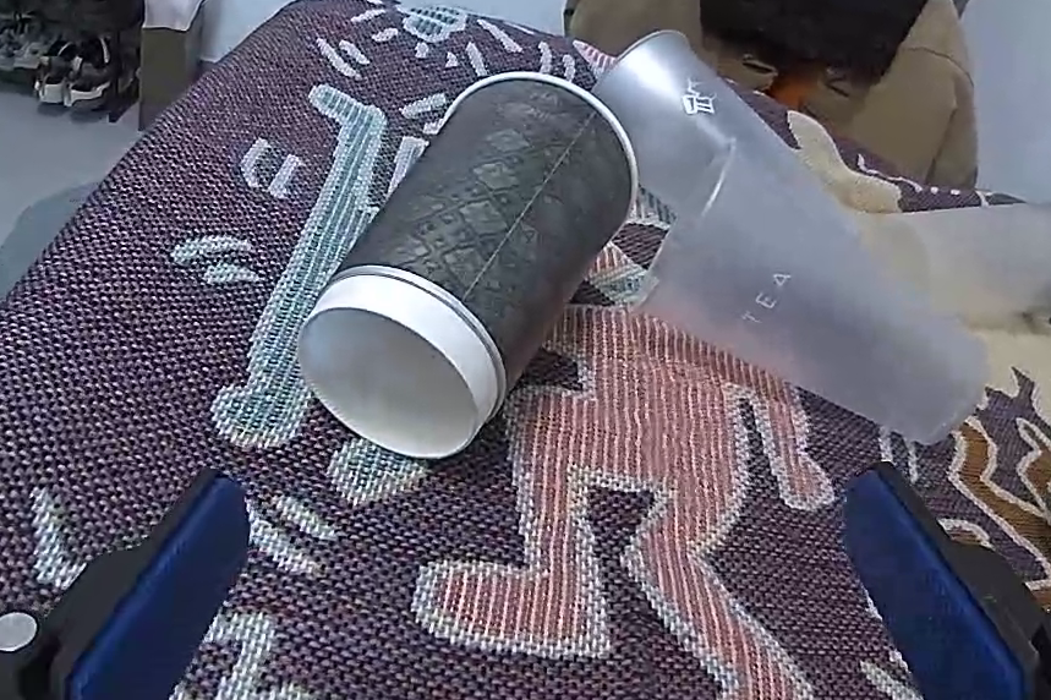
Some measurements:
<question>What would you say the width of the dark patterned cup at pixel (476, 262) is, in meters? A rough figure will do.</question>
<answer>Around 0.07 m across.</answer>
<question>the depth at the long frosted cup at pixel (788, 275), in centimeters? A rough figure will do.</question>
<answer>Estimated at 30 cm.</answer>
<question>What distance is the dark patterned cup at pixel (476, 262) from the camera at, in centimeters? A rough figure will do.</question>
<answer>It's about 23 cm away.</answer>
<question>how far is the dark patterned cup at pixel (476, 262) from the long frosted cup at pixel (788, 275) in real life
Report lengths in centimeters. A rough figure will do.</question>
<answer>Somewhere around 14 cm.</answer>
